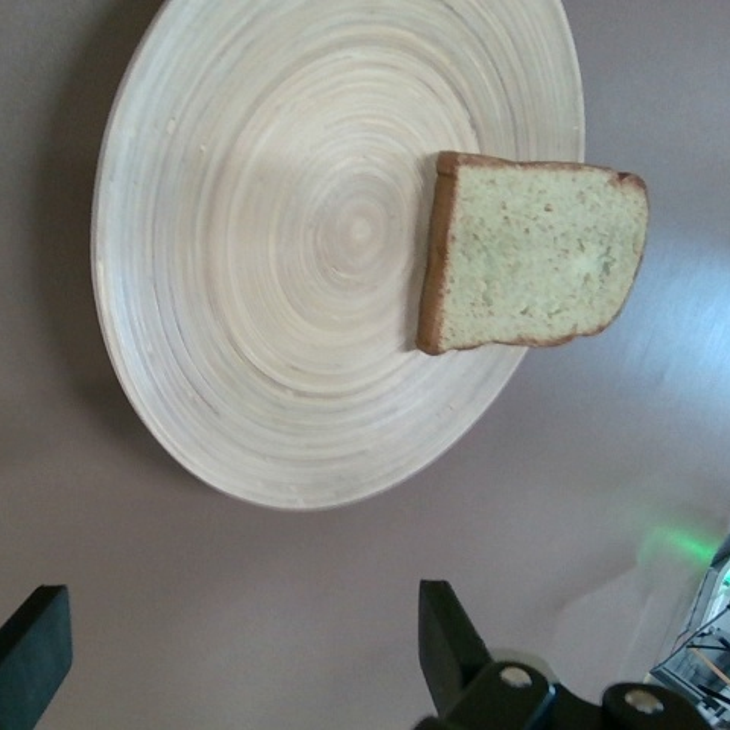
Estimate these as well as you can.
Is the gripper currently to the right of the bread, so that it must move left?
No
How far must I translate sideways so my jaws align with the plate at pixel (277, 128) (centimetres)?
Right: 0.7 centimetres
How far above or below the gripper's pointing line does the bread sit in the in-hand camera (centimetres)?
Up: 12.2 centimetres
In the tool frame, what's the up-or-down component of the offset to the plate from the tool axis (centimetres)?
Up: 16.4 centimetres
If the hand keeps moving straight where it points, how far until the fingertips are level with the bread (centimetres)?
About 19.7 centimetres
